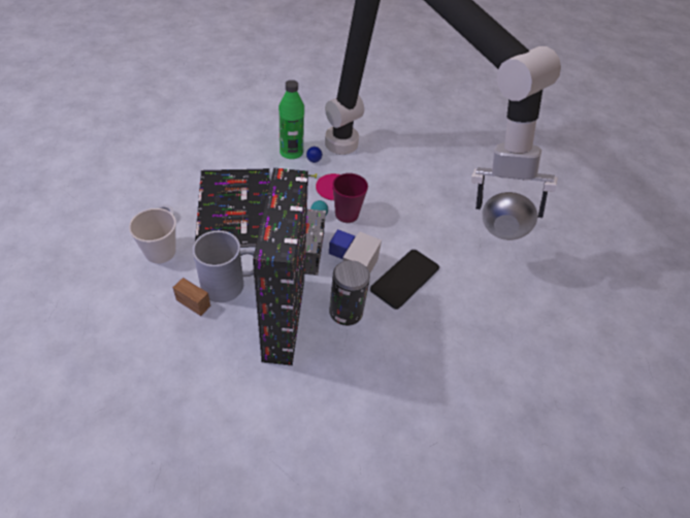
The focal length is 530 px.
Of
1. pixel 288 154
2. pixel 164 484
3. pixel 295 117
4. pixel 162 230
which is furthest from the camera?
pixel 288 154

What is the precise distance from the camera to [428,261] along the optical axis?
3.652ft

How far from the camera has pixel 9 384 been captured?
2.867 feet

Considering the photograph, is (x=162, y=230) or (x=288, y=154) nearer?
(x=162, y=230)

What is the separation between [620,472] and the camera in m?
0.88

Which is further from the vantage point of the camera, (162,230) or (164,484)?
(162,230)

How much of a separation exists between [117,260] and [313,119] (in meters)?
0.64

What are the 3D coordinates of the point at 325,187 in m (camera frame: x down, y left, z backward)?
(-0.166, 0.047, -1.238)

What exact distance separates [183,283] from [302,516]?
457 mm

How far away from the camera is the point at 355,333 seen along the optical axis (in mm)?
997

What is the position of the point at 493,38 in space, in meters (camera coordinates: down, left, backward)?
(-0.343, -0.231, -0.847)

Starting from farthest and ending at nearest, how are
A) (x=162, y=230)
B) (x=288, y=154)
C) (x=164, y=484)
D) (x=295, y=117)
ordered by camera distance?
(x=288, y=154) > (x=295, y=117) > (x=162, y=230) > (x=164, y=484)

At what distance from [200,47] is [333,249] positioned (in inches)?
35.32

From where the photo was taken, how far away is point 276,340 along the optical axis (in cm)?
87.7

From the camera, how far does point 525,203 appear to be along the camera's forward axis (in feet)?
3.20

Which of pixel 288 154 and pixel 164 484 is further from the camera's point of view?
pixel 288 154

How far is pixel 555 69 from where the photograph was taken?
834mm

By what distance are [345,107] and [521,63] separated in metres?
0.50

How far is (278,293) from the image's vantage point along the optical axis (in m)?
0.78

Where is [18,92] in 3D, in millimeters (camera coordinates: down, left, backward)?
(-451, 884, -1390)

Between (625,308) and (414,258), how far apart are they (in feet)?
1.39

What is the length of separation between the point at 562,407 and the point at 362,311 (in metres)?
0.38

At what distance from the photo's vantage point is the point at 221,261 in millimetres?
1047
